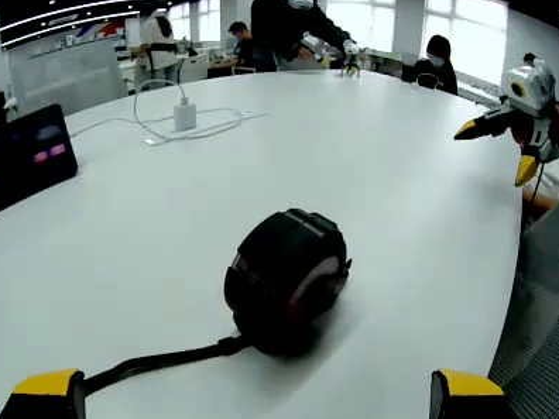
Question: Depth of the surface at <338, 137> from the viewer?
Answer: 0.587 m.

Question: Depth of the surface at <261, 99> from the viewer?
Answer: 0.863 m.

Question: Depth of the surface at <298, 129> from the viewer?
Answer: 0.617 m.

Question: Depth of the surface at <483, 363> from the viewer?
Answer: 0.183 m.

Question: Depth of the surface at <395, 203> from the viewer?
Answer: 0.378 m.

